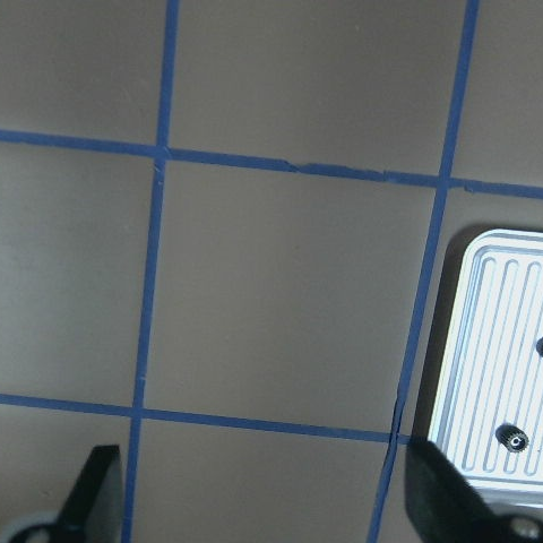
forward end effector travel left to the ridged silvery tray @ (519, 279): 30.2 centimeters.
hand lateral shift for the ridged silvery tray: Right: 24.7 centimeters.
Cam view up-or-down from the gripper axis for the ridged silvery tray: Up.
